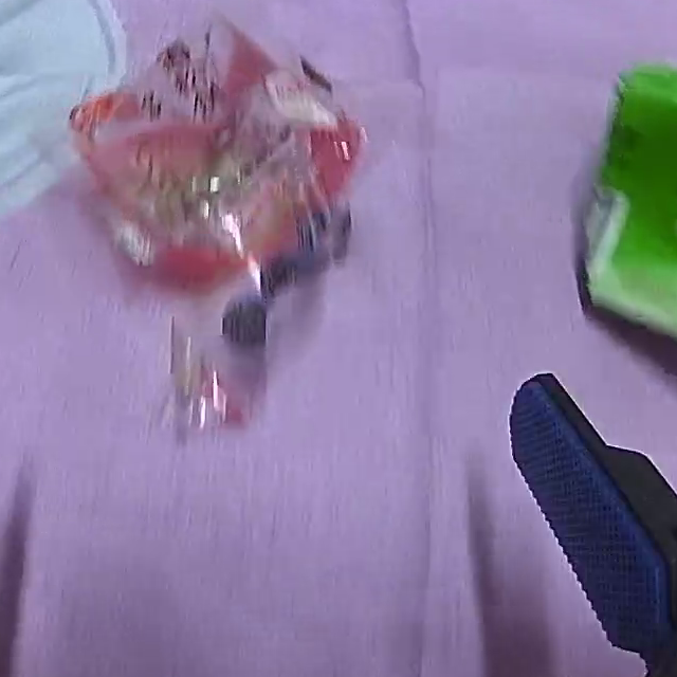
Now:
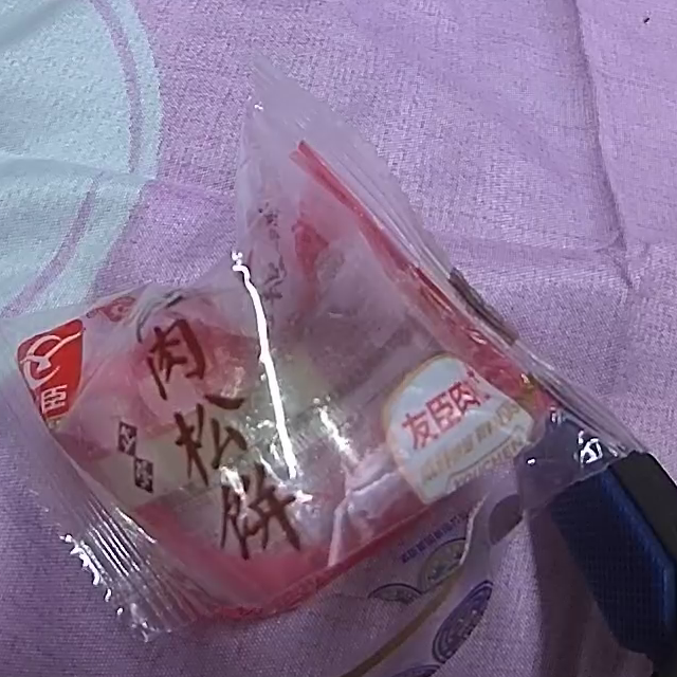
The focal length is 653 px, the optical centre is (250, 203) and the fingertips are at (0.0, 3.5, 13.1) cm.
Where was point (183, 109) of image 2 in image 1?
[139, 34]
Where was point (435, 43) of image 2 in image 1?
out of view
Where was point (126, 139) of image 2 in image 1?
[105, 54]
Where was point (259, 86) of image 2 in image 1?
[185, 15]
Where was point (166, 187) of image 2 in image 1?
[134, 77]
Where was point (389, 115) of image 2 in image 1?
[267, 23]
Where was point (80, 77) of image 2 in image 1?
[70, 26]
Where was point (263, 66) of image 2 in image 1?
[186, 4]
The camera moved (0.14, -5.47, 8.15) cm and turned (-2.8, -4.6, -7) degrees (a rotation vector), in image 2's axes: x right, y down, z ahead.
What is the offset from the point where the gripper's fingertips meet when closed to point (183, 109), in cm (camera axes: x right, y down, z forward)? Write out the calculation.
Match in image 1: (139, 34)
Lens distortion: small
With the camera's turn undone = (139, 34) rotated by (2.8, 4.6, 7) degrees = (214, -8)
Shift in y = -8 − 109 = -117 px
Pixels from centre = -8 − 203 = -211 px
Depth = (focal length × move down − pixels from centre × move ahead) ÷ shift = (653 × (-5.47) − (-211) × 8.15) ÷ (-117) = (-3571.91 − (-1719.65)) ÷ (-117) = -1852.26 ÷ (-117) = 15.8 cm
Right of the camera = (x − centre x) × depth ÷ focal length = (183 − 250) × 15.8 ÷ 653 = -1.6 cm
Down from the camera = (y − centre y) × depth ÷ focal length = (109 − 203) × 15.8 ÷ 653 = -2.3 cm
Offset = (right, down, depth) − fingertips = (-1.6, -2.3, 15.8) − (0.0, 3.5, 13.1) = (-1.6, -5.8, 2.7) cm
Between the fingers? no
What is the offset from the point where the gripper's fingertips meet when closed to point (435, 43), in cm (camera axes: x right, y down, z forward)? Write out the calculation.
Match in image 1: out of view, so can't triangulate
Depth by eye ≈ 16.0 cm
Right of the camera ≈ 4.8 cm
Down from the camera ≈ -4.1 cm
Offset = (right, down, depth) − fingertips = (4.8, -4.1, 16.0) − (0.0, 3.5, 13.1) = (4.8, -7.6, 2.9) cm
Between the fingers? no
